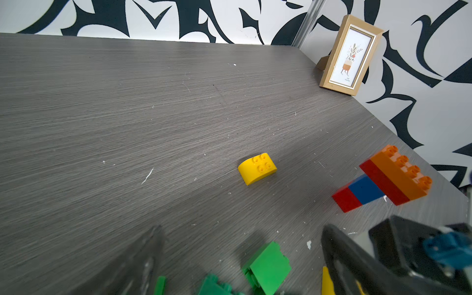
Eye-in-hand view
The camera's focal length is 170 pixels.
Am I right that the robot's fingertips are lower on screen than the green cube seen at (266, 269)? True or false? False.
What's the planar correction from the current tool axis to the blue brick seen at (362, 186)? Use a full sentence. To line the gripper up with the blue brick seen at (362, 186) in its own frame, it should move 18.7cm right and 8.3cm down.
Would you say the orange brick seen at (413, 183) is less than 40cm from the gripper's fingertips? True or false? True
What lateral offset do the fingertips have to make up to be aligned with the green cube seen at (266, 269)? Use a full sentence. The off-center distance of the green cube seen at (266, 269) from the gripper centerline is 2.8cm right.
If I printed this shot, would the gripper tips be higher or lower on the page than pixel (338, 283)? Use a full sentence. In the shot, the gripper tips appear higher than pixel (338, 283).
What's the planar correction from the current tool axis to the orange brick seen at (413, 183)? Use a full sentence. To line the gripper up with the orange brick seen at (413, 183) in its own frame, it should move 21.4cm right and 4.6cm down.
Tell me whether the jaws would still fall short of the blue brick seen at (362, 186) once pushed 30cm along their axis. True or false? False
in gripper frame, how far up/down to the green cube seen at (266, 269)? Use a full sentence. The TCP, moving up or down in the gripper's frame to center on the green cube seen at (266, 269), needs to go 10.2cm down.
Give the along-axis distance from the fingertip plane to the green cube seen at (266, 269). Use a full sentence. The approach depth from the fingertips to the green cube seen at (266, 269) is about 3.5cm.
